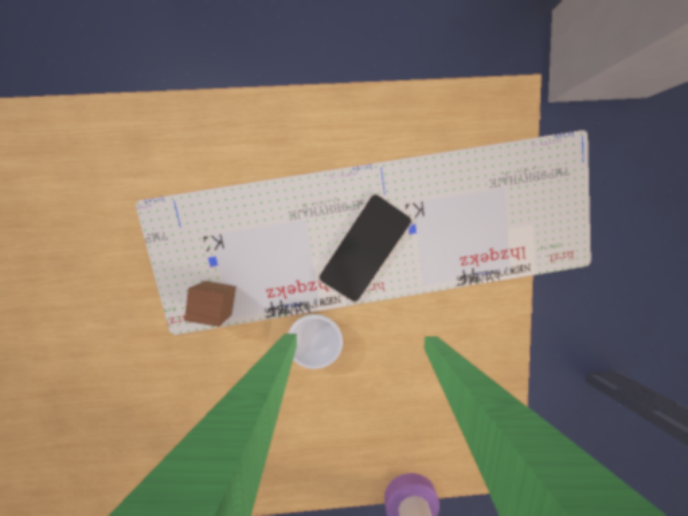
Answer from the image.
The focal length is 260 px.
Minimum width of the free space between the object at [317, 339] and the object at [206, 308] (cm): 9.0 cm
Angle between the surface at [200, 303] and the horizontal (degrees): 0 degrees
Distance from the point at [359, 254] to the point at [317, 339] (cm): 14.5 cm
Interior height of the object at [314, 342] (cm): 2.4 cm
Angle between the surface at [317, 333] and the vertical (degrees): 90 degrees
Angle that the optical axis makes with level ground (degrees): 82 degrees
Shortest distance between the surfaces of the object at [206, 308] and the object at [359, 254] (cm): 12.1 cm
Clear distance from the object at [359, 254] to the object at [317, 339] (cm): 3.7 cm
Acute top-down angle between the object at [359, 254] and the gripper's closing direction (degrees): 58 degrees
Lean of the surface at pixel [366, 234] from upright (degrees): 90 degrees
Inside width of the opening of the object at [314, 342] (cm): 7.3 cm
